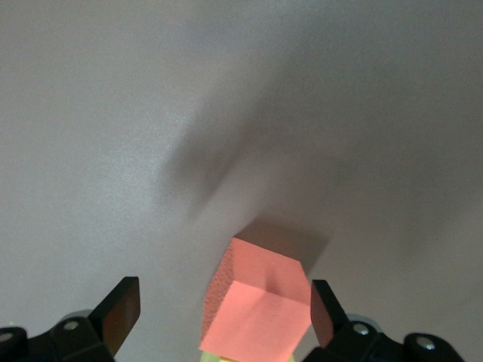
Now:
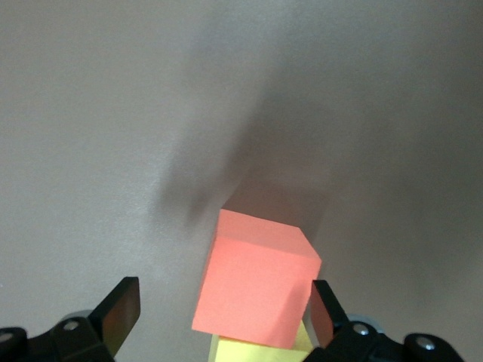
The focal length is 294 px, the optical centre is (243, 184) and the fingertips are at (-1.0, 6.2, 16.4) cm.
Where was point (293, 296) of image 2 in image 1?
[291, 337]
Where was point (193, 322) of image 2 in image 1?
[201, 344]
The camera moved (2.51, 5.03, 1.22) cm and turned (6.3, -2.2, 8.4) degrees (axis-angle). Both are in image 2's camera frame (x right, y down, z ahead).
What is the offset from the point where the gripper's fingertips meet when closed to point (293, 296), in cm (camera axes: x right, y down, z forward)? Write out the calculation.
Same point in image 1: (291, 337)
Lens distortion: small
With the camera's turn undone = (291, 337) rotated by (-6.3, 2.2, -8.4) degrees = (332, 372)
Parallax in y = 372 - 296 = 76 px
Pixels from centre = 372 - 184 = 188 px
Depth = (focal length × move down - pixels from centre × move ahead) / parallax = (294 × 5.03 - 188 × 1.22) / 76 = (1478.82 - 229.36) / 76 = 1249.46 / 76 = 16.4 cm
Right of the camera = (x - centre x) × depth / focal length = (293 - 243) × 16.4 / 294 = 2.8 cm
Down from the camera = (y - centre y) × depth / focal length = (296 - 184) × 16.4 / 294 = 6.2 cm
Offset = (right, down, depth) - fingertips = (2.8, 6.2, 16.4) - (-1.0, 6.2, 16.4) = (3.8, 0.0, 0.0) cm
If I closed now, would that point be between the fingertips? maybe
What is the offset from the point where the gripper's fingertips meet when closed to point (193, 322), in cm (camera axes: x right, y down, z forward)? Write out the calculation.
Same point in image 1: (201, 344)
Lens distortion: small
With the camera's turn undone = (201, 344) rotated by (-6.3, 2.2, -8.4) degrees = (238, 392)
Parallax in y = 392 - 322 = 70 px
Pixels from centre = 392 - 184 = 208 px
Depth = (focal length × move down - pixels from centre × move ahead) / parallax = (294 × 5.03 - 208 × 1.22) / 70 = (1478.82 - 253.76) / 70 = 1225.06 / 70 = 17.5 cm
Right of the camera = (x - centre x) × depth / focal length = (193 - 243) × 17.5 / 294 = -3.0 cm
Down from the camera = (y - centre y) × depth / focal length = (322 - 184) × 17.5 / 294 = 8.2 cm
Offset = (right, down, depth) - fingertips = (-3.0, 8.2, 17.5) - (-1.0, 6.2, 16.4) = (-2.0, 2.0, 1.1) cm
If I closed now, would that point be between the fingertips? no
